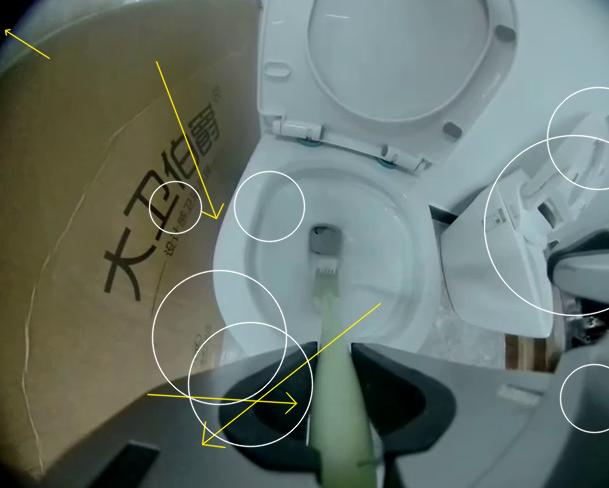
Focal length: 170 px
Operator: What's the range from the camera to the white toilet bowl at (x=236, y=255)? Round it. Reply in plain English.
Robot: I'd say 21 centimeters.
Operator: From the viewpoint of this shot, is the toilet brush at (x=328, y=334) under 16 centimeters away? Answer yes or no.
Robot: Yes
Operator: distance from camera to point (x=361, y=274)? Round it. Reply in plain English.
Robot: It's about 37 centimeters away.
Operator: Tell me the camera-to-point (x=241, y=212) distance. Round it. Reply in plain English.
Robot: 24 centimeters or so.
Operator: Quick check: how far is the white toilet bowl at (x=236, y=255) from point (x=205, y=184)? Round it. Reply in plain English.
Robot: Roughly 21 centimeters.
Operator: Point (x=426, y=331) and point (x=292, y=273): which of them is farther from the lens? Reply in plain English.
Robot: Point (x=292, y=273) sits farther back.
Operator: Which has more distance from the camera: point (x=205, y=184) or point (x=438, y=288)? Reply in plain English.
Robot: point (x=205, y=184)
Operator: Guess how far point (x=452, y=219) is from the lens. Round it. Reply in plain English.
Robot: The depth is 75 centimeters.
